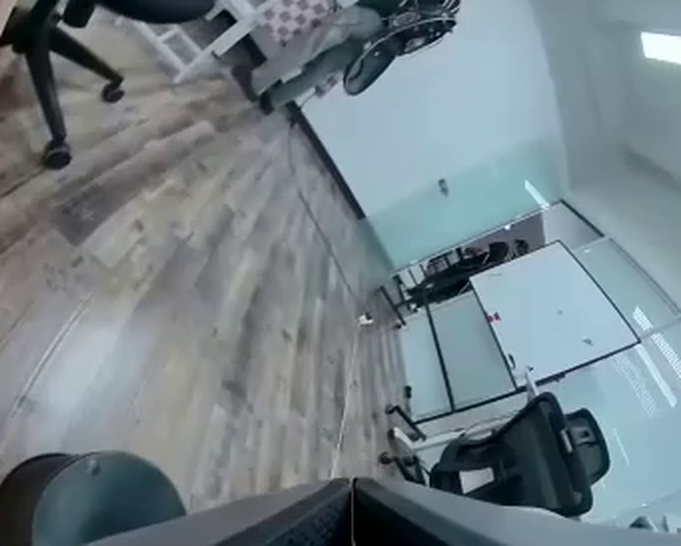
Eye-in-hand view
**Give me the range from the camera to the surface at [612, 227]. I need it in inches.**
98.5 inches.

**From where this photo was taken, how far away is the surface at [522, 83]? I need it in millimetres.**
2677 millimetres.

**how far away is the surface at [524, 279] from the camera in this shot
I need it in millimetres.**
2257 millimetres.

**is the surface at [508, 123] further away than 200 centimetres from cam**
Yes.

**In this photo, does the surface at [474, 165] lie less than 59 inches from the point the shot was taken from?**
No.

